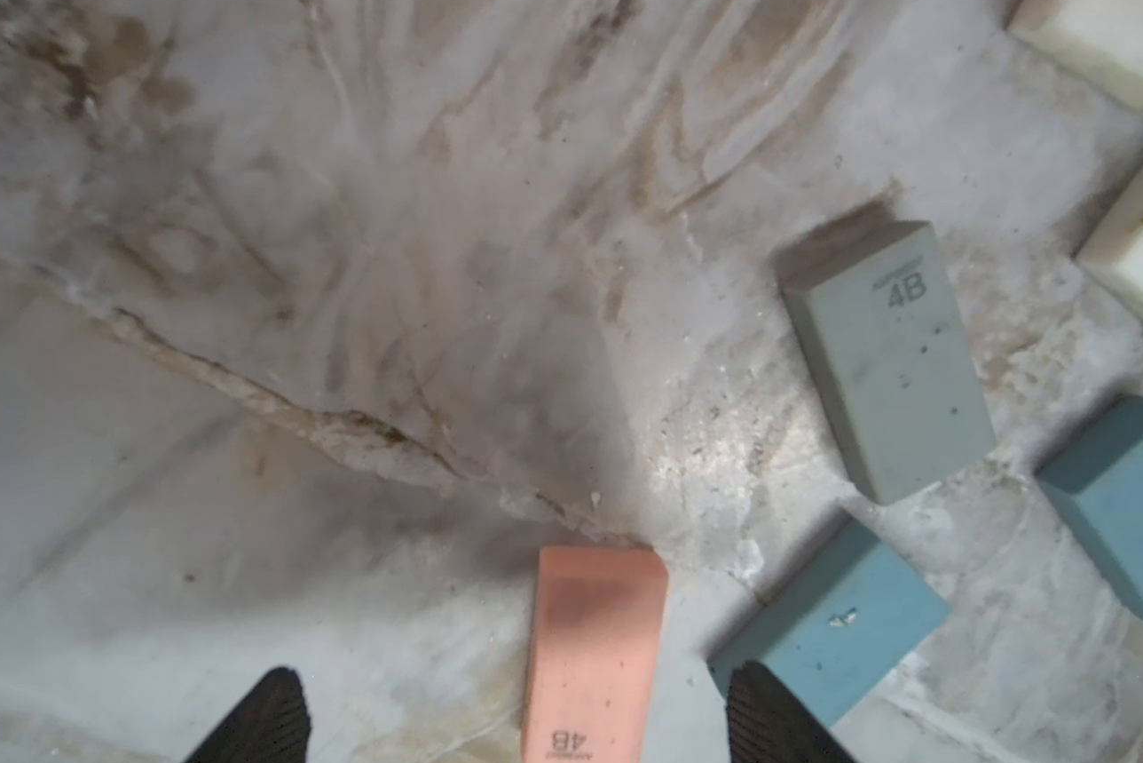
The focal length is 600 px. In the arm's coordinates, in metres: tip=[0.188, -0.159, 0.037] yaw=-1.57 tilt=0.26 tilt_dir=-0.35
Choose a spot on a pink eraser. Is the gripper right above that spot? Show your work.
Pink eraser: at (595, 661)
Going straight down, the gripper lands at: (506, 581)
Offset right in the picture ≈ 0.017 m
Offset up in the picture ≈ -0.011 m
Picture right, in the arm's axes = (cos(yaw), sin(yaw)) = (cos(-1.57), sin(-1.57)) = (0.001, -1.000)
Picture up, in the arm's axes = (-sin(yaw), cos(yaw)) = (1.000, 0.001)
Move = offset right · picture right + offset up · picture up = 0.017 · (0.001, -1.000) + (-0.011) · (1.000, 0.001) = (-0.011, -0.017) m
Goal = tip + move = (0.188, -0.159) + (-0.011, -0.017) = (0.177, -0.176) m
Length of the move = √((-0.011)² + (-0.017)²) = 0.02025 m
Lined up (within 0.02 m)? 0.02025 ≥ 0.02, so no
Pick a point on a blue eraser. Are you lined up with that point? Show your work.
Blue eraser: at (828, 632)
Going straight down, the gripper lands at: (506, 581)
Offset right in the picture ≈ 0.064 m
Offset up in the picture ≈ -0.008 m
Picture right, in the arm's axes = (cos(yaw), sin(yaw)) = (cos(-1.57), sin(-1.57)) = (0.001, -1.000)
Picture up, in the arm's axes = (-sin(yaw), cos(yaw)) = (1.000, 0.001)
Move = offset right · picture right + offset up · picture up = 0.064 · (0.001, -1.000) + (-0.008) · (1.000, 0.001) = (-0.008, -0.064) m
Goal = tip + move = (0.188, -0.159) + (-0.008, -0.064) = (0.180, -0.223) m
Length of the move = √((-0.008)² + (-0.064)²) = 0.064 m
Lined up (within 0.02 m)? 0.064 ≥ 0.02, so no
